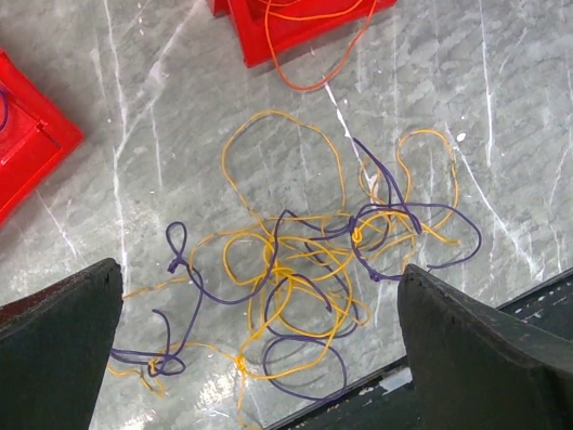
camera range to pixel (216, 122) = 34 cm
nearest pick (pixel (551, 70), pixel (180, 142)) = Pixel (180, 142)
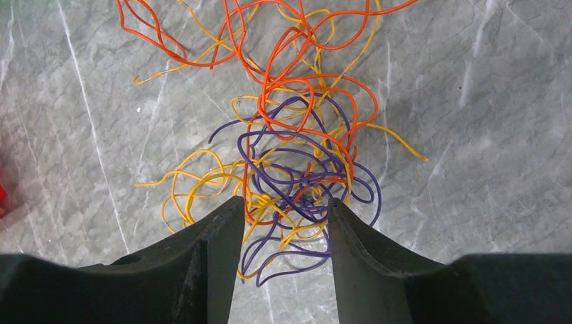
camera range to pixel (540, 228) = 18 cm
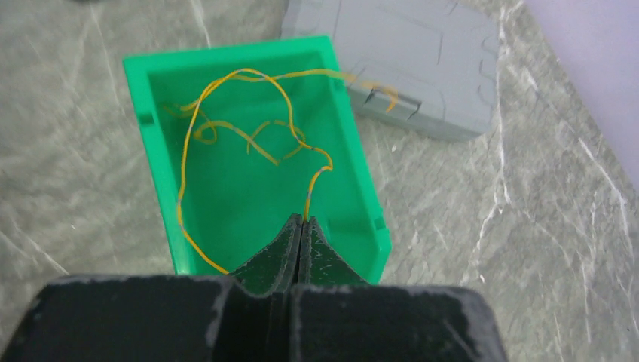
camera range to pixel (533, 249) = 34 cm
